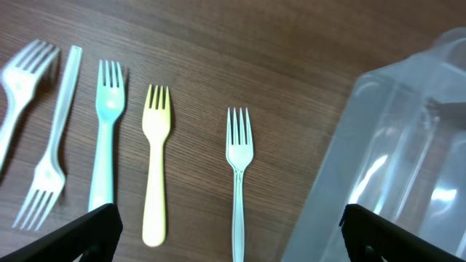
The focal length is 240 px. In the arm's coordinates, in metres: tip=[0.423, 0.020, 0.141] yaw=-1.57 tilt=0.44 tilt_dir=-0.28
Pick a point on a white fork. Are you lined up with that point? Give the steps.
White fork: pixel (240, 145)
Where the gripper would land: (213, 158)
Offset right in the image ≈ 0.027 m
Offset up in the image ≈ 0.015 m
Image right, in the arm's axes = (cos(yaw), sin(yaw)) = (cos(-1.57), sin(-1.57)) = (0.001, -1.000)
Image up, in the arm's axes = (-sin(yaw), cos(yaw)) = (1.000, 0.001)
Move = offset right * image right + offset up * image up = 0.027 * (0.001, -1.000) + 0.015 * (1.000, 0.001) = (0.015, -0.027) m
Target = tip + move = (0.423, 0.020) + (0.015, -0.027) = (0.438, -0.007) m
Distance to move = sqrt(0.015^2 + (-0.027)^2) = 0.031 m
Lined up (within 0.02 m)? 0.031 >= 0.02, so no
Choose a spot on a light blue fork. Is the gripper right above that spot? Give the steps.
Light blue fork: pixel (111, 100)
Where the gripper would land: (213, 158)
Offset right in the image ≈ -0.097 m
Offset up in the image ≈ 0.056 m
Image right, in the arm's axes = (cos(yaw), sin(yaw)) = (cos(-1.57), sin(-1.57)) = (0.001, -1.000)
Image up, in the arm's axes = (-sin(yaw), cos(yaw)) = (1.000, 0.001)
Move = offset right * image right + offset up * image up = -0.097 * (0.001, -1.000) + 0.056 * (1.000, 0.001) = (0.056, 0.097) m
Target = tip + move = (0.423, 0.020) + (0.056, 0.097) = (0.479, 0.117) m
Distance to move = sqrt(0.056^2 + 0.097^2) = 0.112 m
Lined up (within 0.02 m)? 0.112 >= 0.02, so no
